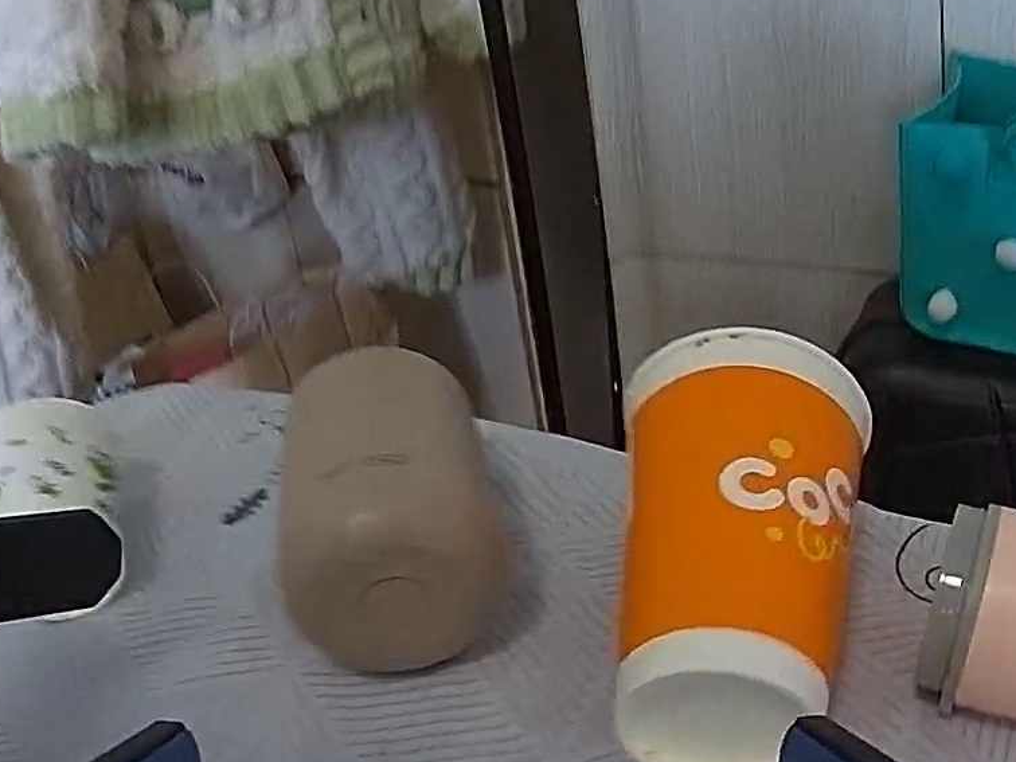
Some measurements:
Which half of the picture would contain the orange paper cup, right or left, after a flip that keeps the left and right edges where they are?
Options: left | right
right

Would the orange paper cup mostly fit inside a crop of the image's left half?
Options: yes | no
no

